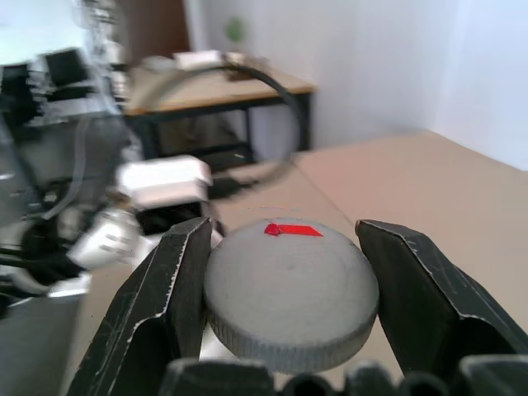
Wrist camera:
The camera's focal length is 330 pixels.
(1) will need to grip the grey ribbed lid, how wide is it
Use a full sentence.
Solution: The width of the grey ribbed lid is 1.7 inches.
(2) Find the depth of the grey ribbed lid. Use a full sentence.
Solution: The scene depth at the grey ribbed lid is 3.1 inches.
